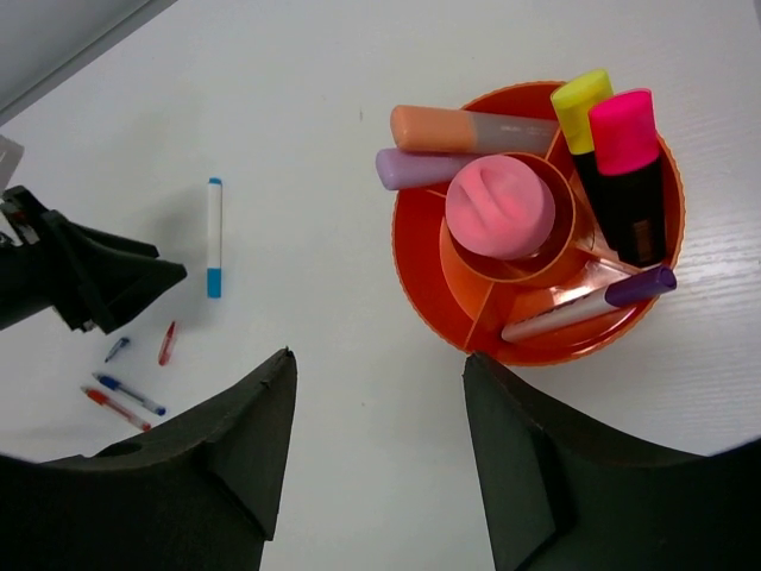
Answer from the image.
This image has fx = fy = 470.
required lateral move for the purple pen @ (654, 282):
Right.
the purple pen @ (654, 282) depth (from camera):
200 mm.
